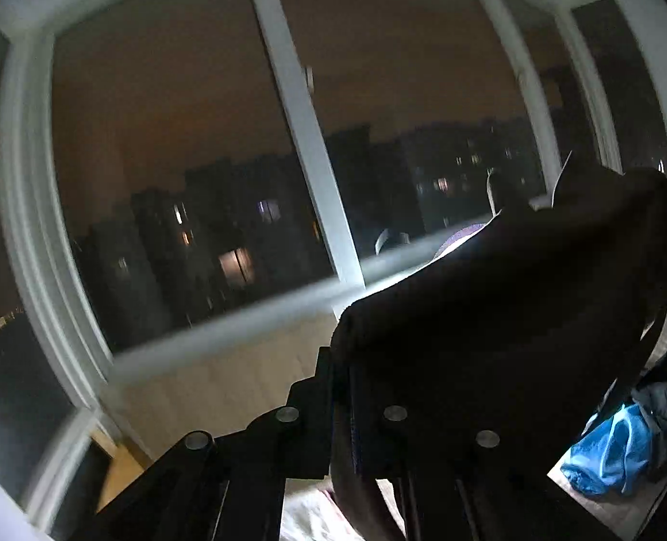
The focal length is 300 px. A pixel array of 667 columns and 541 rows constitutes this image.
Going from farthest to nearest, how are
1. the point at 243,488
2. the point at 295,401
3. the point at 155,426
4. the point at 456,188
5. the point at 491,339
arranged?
the point at 456,188, the point at 155,426, the point at 491,339, the point at 295,401, the point at 243,488

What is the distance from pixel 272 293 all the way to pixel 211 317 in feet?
0.516

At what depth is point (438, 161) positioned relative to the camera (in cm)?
75.1

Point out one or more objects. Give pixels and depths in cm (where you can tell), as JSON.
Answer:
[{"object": "dark brown garment", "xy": [515, 297], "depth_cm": 12.8}, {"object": "window", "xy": [298, 144]}]

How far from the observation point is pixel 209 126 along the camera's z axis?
616mm

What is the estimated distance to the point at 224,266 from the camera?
2.149ft

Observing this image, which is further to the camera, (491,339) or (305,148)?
(305,148)

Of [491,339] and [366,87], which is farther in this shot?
[366,87]

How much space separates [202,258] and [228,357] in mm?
233

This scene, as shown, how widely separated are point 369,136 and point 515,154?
1.718 ft

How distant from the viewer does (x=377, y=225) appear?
0.735 meters

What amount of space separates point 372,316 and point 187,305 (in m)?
0.630

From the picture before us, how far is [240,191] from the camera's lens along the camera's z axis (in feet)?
2.141

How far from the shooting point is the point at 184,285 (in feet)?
2.079

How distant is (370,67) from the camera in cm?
67.5

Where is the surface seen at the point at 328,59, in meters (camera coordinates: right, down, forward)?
(-0.020, -0.565, 0.652)

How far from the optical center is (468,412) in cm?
10.0

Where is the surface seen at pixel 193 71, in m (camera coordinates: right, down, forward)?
(-0.367, -0.516, 0.580)
